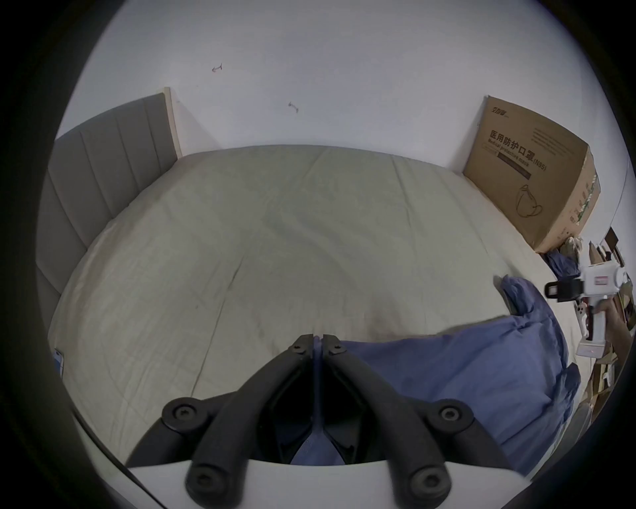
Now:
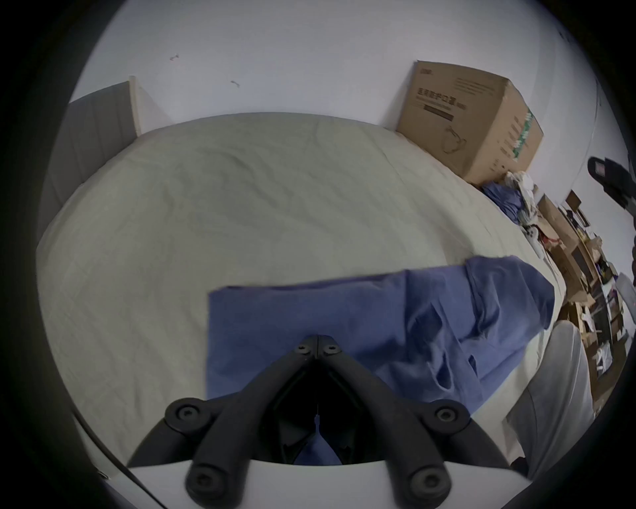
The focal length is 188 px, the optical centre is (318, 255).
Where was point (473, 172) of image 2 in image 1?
[544, 243]
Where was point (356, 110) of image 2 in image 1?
[426, 151]
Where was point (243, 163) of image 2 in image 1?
[351, 283]
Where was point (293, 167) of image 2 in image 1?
[414, 293]
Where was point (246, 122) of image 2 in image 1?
[316, 168]
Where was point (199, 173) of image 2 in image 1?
[291, 299]
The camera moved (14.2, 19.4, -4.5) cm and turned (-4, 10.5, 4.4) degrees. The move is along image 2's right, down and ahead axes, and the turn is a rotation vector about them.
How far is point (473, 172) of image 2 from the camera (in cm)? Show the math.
In image 1: (544, 243)
Lens distortion: too large to triangulate
Estimated depth: about 53.0 cm
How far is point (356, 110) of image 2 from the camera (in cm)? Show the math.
In image 1: (426, 151)
Lens distortion: too large to triangulate
Estimated depth: about 82.4 cm
